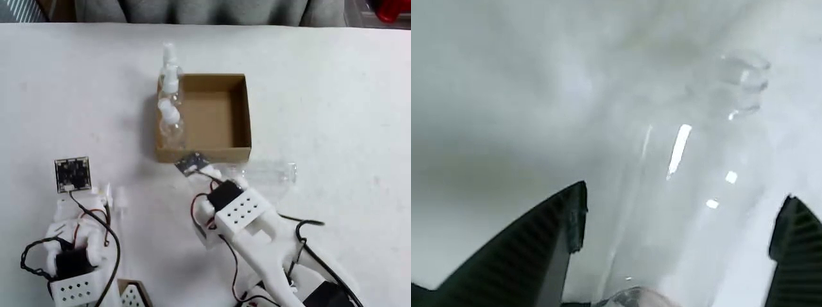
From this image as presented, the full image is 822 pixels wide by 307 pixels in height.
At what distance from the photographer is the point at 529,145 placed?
0.520 ft

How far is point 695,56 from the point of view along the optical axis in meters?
0.139

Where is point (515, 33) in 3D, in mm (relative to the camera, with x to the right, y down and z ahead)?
(-33, -39, 139)

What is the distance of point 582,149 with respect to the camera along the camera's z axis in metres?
0.159

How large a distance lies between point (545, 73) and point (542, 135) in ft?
0.077

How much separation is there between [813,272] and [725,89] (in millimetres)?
69

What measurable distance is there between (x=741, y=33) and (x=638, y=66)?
0.112 ft

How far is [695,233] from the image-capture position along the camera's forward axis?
175 millimetres

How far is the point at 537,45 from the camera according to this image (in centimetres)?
14.0

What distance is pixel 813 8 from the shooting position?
13.0cm

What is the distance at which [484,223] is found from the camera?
0.585ft

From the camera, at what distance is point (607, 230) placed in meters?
0.177

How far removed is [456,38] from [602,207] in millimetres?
82

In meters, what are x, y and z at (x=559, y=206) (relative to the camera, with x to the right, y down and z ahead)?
(-0.016, 0.016, 0.124)

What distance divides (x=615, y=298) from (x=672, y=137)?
0.085 m

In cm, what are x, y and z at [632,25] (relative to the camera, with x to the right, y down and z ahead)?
(0.5, -4.1, 13.6)

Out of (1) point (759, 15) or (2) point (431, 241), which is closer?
(1) point (759, 15)

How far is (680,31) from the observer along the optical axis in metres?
0.136

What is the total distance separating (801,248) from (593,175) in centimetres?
8.2

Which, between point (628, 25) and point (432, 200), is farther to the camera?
point (432, 200)

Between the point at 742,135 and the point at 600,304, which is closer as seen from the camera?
the point at 742,135
